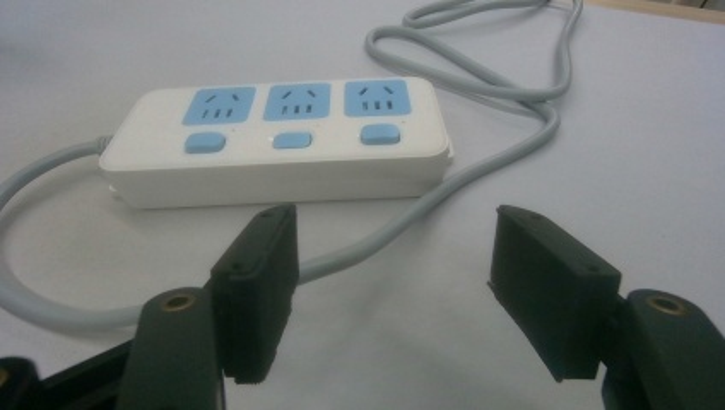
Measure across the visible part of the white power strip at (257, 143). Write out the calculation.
Actual size ≈ 16.5 cm
Edge pixels: (104, 151), (447, 135)
Apparent size = √((447 − 104)² + (151 − 135)²) = 343 px
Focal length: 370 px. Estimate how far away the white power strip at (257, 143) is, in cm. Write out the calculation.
Depth = focal length × actual size ÷ apparent size = 370 × 16.5 ÷ 343 = 17.8 cm
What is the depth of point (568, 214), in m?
0.181
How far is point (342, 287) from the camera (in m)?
0.159
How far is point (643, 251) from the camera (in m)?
0.166
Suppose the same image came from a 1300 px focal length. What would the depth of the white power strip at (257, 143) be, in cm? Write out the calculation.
Depth = focal length × actual size ÷ apparent size = 1300 × 16.5 ÷ 343 = 62.5 cm
